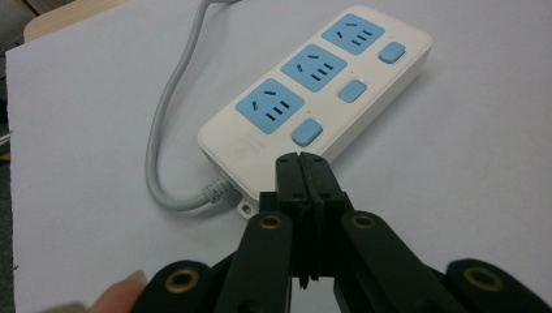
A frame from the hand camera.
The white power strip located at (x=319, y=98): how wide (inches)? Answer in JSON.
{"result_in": 3.0}

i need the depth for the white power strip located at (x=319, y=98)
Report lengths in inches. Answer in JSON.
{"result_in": 7.1}

